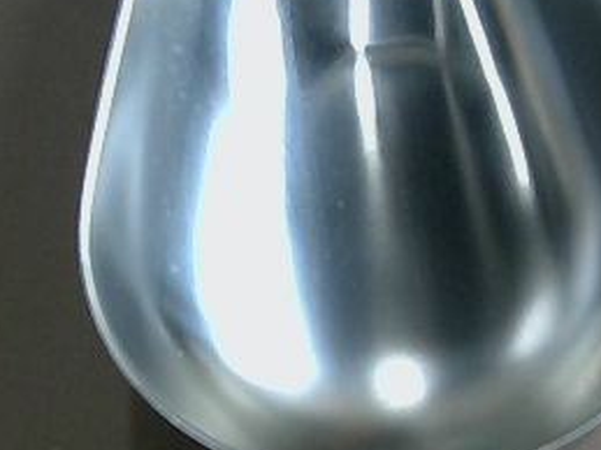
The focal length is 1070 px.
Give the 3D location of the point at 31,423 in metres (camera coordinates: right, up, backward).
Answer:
(-0.051, -0.037, -0.202)

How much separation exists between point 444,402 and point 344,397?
0.016 meters

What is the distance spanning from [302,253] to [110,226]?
1.32 inches

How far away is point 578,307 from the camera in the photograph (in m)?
0.169

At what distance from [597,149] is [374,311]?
0.149 ft

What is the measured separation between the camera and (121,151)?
17.6 centimetres

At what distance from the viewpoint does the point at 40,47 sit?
226 millimetres

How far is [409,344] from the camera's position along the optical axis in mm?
176

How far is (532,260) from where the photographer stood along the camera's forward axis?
17.7 cm

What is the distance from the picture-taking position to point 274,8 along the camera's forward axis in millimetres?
203

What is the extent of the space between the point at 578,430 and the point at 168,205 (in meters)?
0.074

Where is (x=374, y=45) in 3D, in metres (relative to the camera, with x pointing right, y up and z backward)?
(0.014, 0.033, -0.202)

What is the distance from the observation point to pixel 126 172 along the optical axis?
0.175 m

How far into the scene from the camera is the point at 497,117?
0.624 feet

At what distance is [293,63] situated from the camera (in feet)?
0.660

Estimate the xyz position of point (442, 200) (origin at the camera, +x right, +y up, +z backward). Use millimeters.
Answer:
(25, 4, -188)
